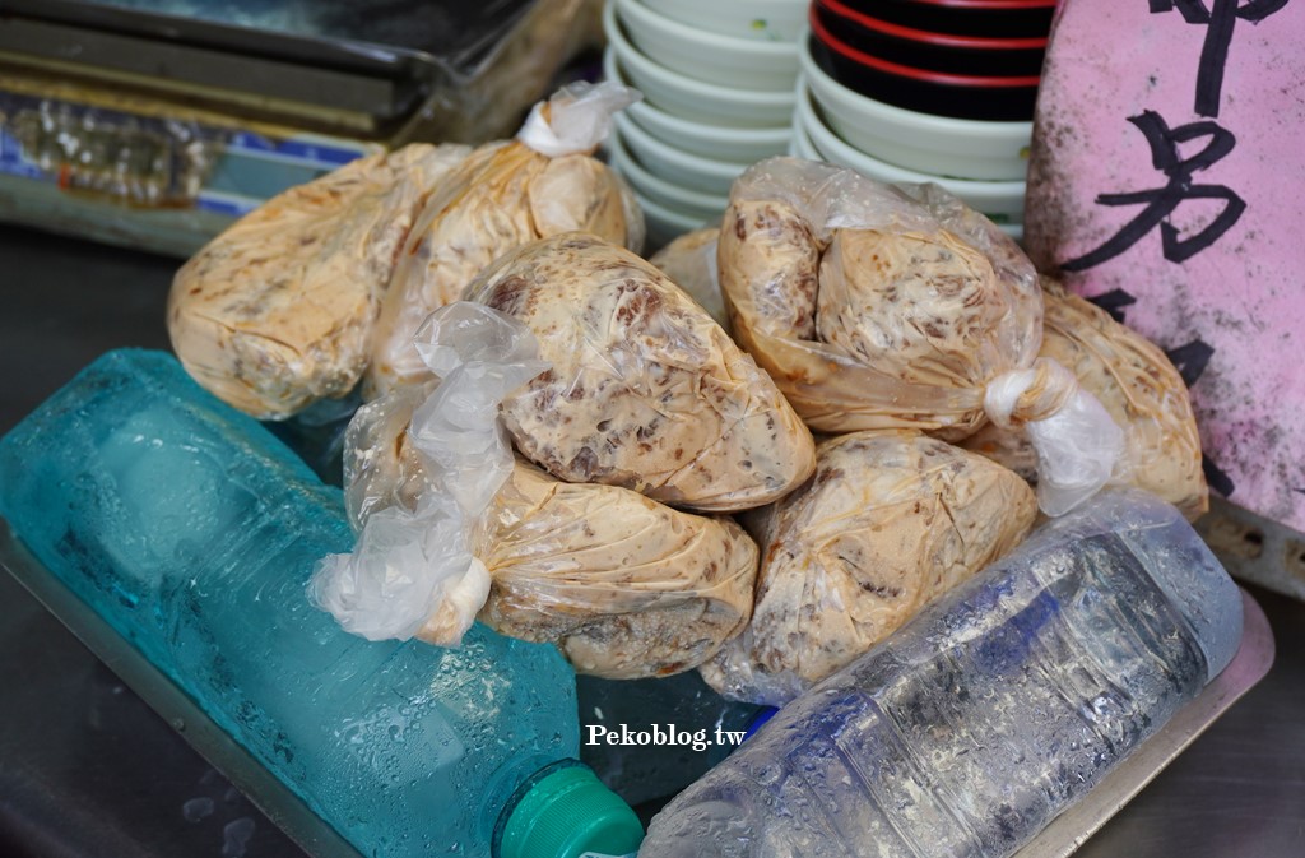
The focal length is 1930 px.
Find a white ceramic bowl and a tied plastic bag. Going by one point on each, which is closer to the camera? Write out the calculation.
White ceramic bowl: at (919, 133), depth ≈ 75.2 cm
Tied plastic bag: at (525, 542), depth ≈ 63.4 cm
Comparison: 63.4 < 75.2
Closer to the camera: tied plastic bag
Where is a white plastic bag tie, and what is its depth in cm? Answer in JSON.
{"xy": [453, 497], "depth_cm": 62.9}
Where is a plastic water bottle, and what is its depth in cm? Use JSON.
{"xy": [659, 733], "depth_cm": 71.2}
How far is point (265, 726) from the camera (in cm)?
68.5
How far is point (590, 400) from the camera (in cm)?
62.9
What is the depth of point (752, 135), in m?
0.848
